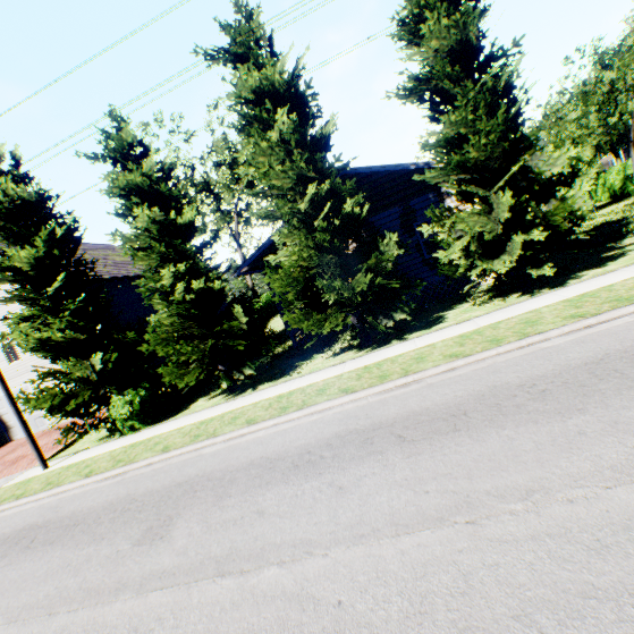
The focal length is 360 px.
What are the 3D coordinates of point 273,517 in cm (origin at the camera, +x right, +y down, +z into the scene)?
(-59, 281, 514)

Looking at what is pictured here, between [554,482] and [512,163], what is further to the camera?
[512,163]

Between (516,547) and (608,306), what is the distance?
6419 millimetres

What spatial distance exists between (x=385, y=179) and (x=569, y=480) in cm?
1380

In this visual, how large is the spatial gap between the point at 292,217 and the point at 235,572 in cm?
904

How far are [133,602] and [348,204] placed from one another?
32.1 ft

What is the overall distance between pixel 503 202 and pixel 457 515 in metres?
8.83

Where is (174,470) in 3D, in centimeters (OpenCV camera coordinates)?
(-331, 356, 861)

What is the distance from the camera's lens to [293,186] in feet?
38.6

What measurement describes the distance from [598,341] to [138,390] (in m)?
14.3

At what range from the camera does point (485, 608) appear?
2.80 meters

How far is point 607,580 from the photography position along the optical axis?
263cm

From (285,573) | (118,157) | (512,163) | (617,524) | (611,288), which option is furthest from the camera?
(118,157)

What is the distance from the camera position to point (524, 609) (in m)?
2.68

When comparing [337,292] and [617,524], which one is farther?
[337,292]

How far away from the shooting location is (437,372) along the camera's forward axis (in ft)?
25.7

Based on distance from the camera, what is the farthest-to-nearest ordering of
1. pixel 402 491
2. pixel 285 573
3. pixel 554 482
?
pixel 402 491
pixel 285 573
pixel 554 482

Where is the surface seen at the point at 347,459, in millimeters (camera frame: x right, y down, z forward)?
(505, 2299, 5849)

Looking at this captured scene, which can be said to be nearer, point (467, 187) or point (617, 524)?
point (617, 524)

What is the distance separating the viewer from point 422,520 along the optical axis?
156 inches

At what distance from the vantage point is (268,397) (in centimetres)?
1111

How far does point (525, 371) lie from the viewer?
20.8 feet

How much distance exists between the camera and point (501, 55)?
10.0m
